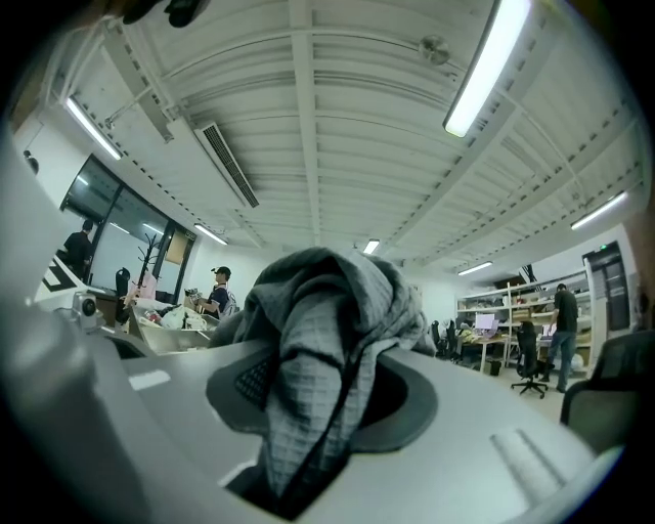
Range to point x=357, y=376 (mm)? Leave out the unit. 65
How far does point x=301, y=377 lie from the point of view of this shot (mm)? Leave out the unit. 60
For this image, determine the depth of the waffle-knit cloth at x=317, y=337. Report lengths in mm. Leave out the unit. 68
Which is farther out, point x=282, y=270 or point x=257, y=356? point x=282, y=270
